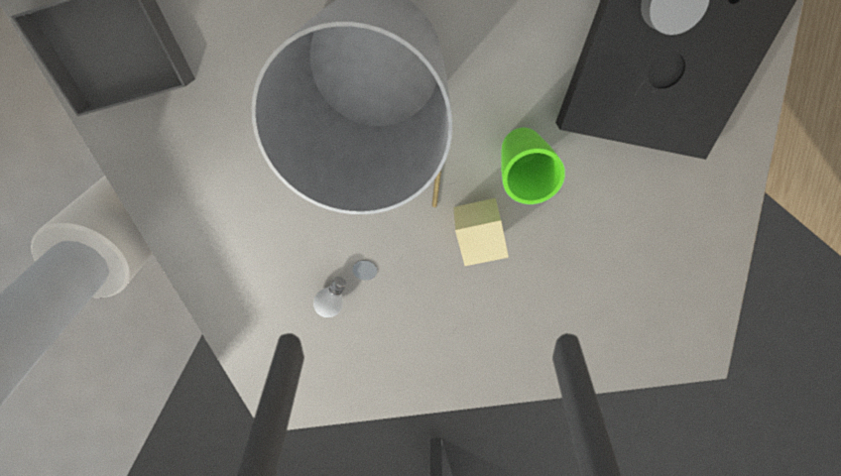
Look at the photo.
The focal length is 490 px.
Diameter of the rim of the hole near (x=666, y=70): 3 cm
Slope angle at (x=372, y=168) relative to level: 89 degrees
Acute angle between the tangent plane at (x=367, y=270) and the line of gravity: 90 degrees
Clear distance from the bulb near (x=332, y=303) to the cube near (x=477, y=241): 12 cm
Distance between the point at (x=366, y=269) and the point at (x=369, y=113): 16 cm
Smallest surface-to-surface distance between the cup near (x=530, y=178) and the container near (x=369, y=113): 6 cm
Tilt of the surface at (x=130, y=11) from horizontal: 0 degrees
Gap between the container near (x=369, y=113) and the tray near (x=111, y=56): 9 cm
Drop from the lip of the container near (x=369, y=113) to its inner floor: 14 cm
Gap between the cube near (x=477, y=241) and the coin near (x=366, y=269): 9 cm
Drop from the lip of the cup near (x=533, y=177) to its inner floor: 6 cm
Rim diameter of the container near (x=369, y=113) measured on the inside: 11 cm
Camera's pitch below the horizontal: 56 degrees
